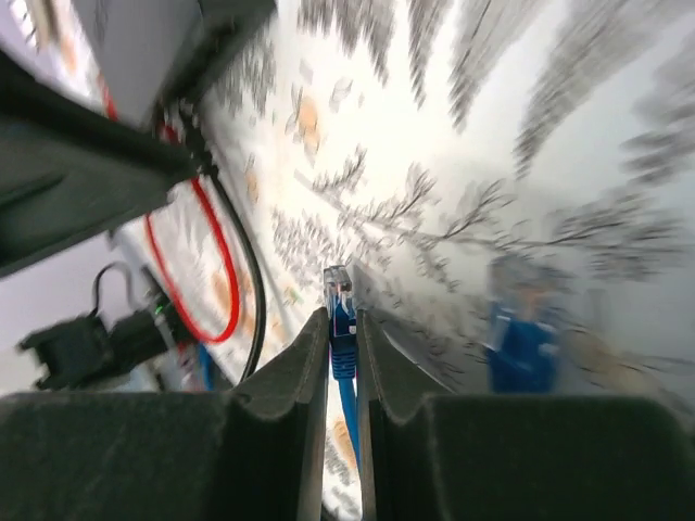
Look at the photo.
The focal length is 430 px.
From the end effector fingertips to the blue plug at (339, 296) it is 1.2 cm.
